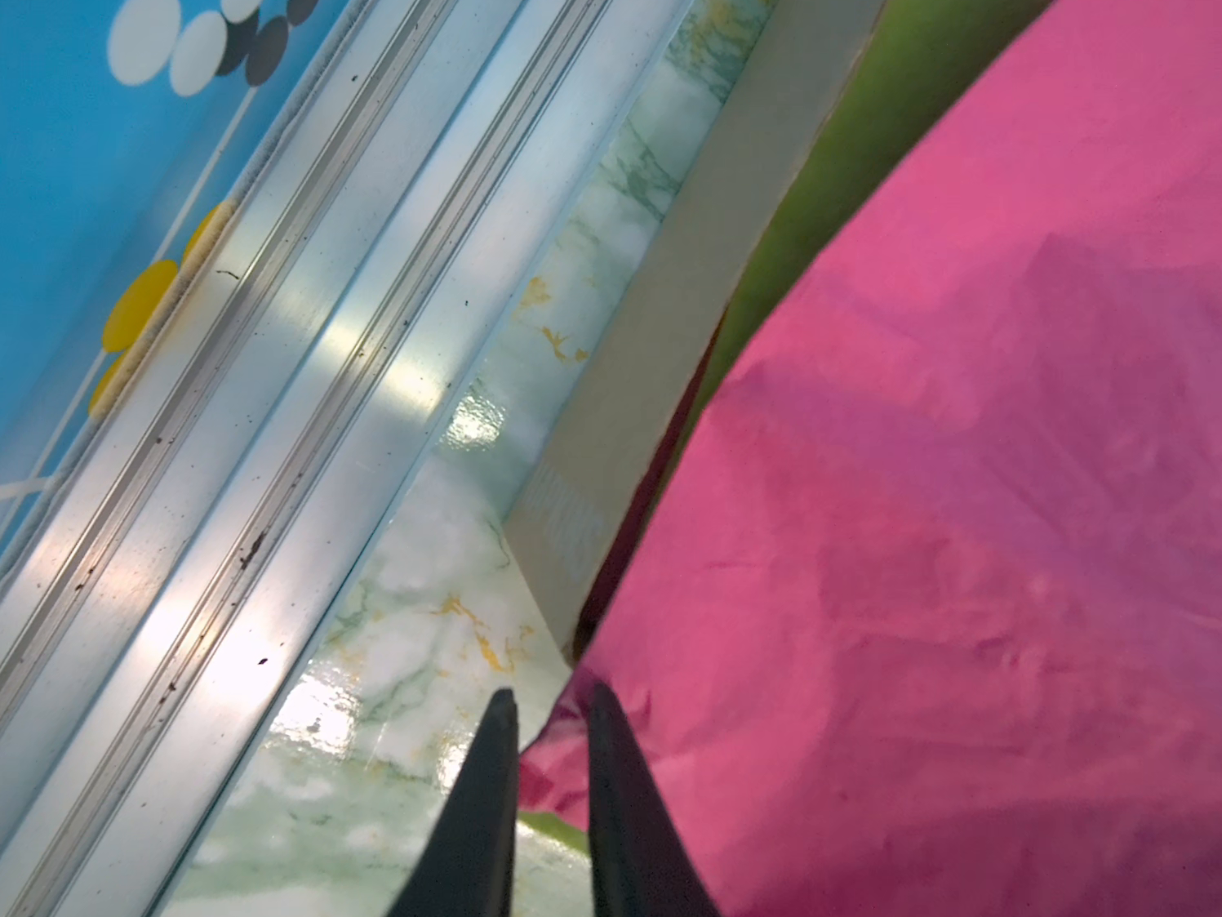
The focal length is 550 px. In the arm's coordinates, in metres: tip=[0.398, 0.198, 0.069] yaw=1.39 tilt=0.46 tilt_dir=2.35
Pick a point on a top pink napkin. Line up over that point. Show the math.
Top pink napkin: pixel (961, 457)
Where the gripper would land: (541, 718)
Offset right in the image ≈ 0.073 m
Offset up in the image ≈ 0.042 m
Image right, in the arm's axes = (cos(yaw), sin(yaw)) = (cos(1.39), sin(1.39)) = (0.180, 0.984)
Image up, in the arm's axes = (-sin(yaw), cos(yaw)) = (-0.984, 0.180)
Move = offset right · image right + offset up · image up = 0.073 · (0.180, 0.984) + 0.042 · (-0.984, 0.180) = (-0.028, 0.079) m
Goal = tip + move = (0.398, 0.198) + (-0.028, 0.079) = (0.370, 0.277) m
Length of the move = √((-0.028)² + 0.079²) = 0.084 m
Lined up before moving (within 0.02 m)? 0.084 ≥ 0.02, so no
